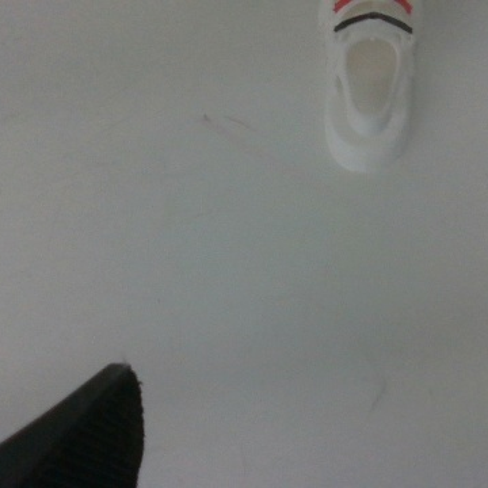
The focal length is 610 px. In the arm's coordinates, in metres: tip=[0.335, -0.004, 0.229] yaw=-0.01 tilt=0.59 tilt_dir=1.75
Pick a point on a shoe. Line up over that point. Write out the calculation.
Shoe: at (372, 82)
Spot straight below the gripper: (355, 391)
Error right in the picture ≈ 0.011 m
Error up in the picture ≈ 0.174 m
Picture right, in the arm's axes = (cos(yaw), sin(yaw)) = (cos(-0.01), sin(-0.01)) = (1.000, -0.010)
Picture up, in the arm's axes = (-sin(yaw), cos(yaw)) = (0.010, 1.000)
Move = error right × picture right + error up × picture up = 0.011 × (1.000, -0.010) + 0.174 × (0.010, 1.000) = (0.013, 0.174) m
Goal = tip + move = (0.335, -0.004) + (0.013, 0.174) = (0.348, 0.170) m
Length of the move = √(0.013² + 0.174²) = 0.174 m
Lined up to begin with (within 0.02 m)? 0.174 ≥ 0.02, so no
